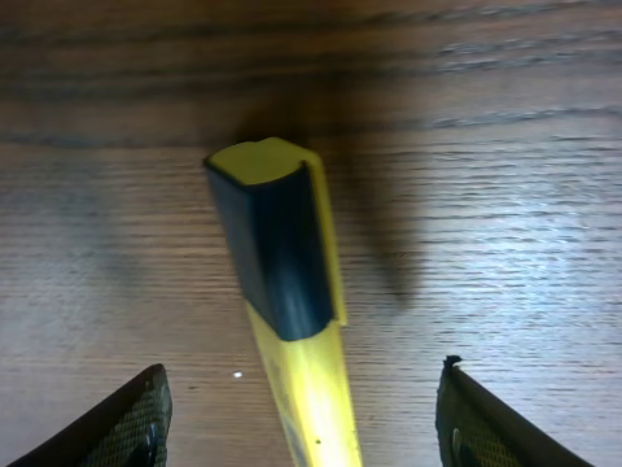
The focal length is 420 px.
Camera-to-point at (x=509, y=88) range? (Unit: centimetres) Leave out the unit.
7.7
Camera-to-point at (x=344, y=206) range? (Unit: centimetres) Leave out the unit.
9.2
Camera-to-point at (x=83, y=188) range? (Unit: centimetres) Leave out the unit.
9.3
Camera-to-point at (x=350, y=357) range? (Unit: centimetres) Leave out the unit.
11.7
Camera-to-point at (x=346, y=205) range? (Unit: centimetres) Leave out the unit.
9.2
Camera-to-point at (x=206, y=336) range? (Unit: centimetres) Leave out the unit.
11.6
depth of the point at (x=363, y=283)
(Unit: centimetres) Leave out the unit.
10.3
